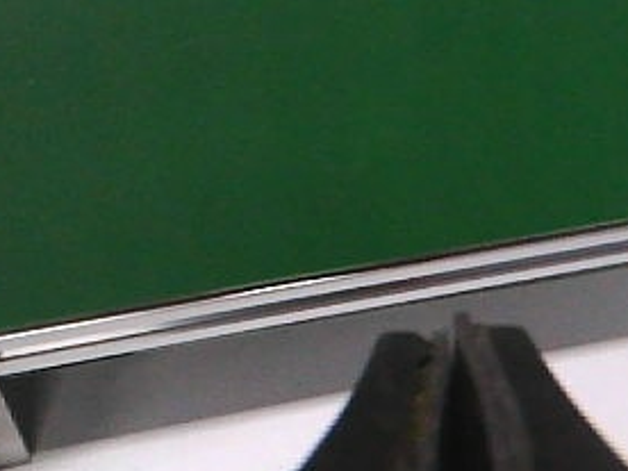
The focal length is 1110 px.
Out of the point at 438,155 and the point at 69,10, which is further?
the point at 69,10

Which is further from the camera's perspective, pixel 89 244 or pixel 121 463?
pixel 121 463

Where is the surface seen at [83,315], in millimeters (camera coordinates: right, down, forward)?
(-64, 22, 328)

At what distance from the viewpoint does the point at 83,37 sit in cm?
39.2

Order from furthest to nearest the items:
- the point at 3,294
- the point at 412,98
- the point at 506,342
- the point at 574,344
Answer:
the point at 574,344
the point at 412,98
the point at 3,294
the point at 506,342

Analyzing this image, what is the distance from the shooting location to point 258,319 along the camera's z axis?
1.109 ft

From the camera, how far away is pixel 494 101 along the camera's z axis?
0.366m

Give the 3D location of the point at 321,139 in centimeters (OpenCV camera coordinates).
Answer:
(0.2, -3.1, 36.0)

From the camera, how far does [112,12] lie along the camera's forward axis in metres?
0.399

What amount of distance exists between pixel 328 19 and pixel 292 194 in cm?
7.8

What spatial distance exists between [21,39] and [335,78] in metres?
0.108

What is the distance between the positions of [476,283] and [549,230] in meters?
0.028

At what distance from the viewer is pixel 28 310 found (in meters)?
0.330

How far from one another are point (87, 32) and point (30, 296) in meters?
0.106

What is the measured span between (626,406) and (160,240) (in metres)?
0.166

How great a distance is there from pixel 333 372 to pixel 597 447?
11.89 inches

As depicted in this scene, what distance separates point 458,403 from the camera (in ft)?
0.374

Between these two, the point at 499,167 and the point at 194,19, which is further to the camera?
the point at 194,19

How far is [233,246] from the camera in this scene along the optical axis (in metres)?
0.338

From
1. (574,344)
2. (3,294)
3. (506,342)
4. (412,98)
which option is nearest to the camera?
(506,342)

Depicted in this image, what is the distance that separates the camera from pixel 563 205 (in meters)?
0.340

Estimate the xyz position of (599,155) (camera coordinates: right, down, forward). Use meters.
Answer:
(0.091, -0.025, 0.350)

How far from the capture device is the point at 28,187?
0.356 meters
